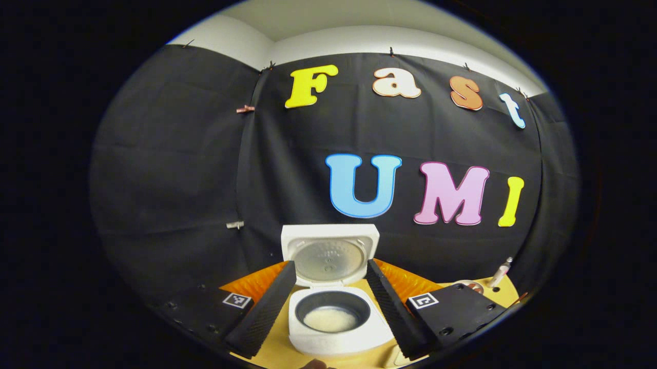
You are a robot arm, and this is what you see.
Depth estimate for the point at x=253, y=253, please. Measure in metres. approx. 0.840 m
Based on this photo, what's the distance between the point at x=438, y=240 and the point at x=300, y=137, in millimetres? approx. 871 mm
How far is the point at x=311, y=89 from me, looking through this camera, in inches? approx. 29.0 in
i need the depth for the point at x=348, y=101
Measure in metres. approx. 0.684 m
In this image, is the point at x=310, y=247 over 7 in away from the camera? yes
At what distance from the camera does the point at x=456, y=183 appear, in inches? approx. 21.9 in
